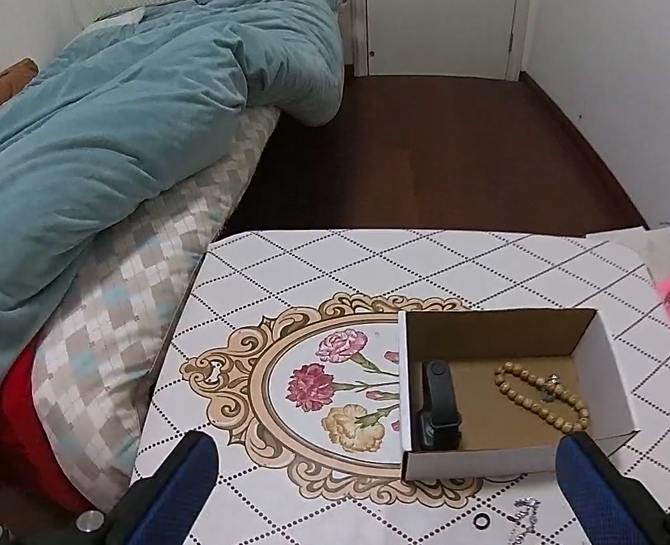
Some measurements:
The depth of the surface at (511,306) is 41cm.
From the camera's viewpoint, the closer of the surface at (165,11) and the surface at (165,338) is the surface at (165,338).
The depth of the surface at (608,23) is 106cm.
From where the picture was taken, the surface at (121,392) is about 38cm away.
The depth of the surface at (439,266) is 46cm.
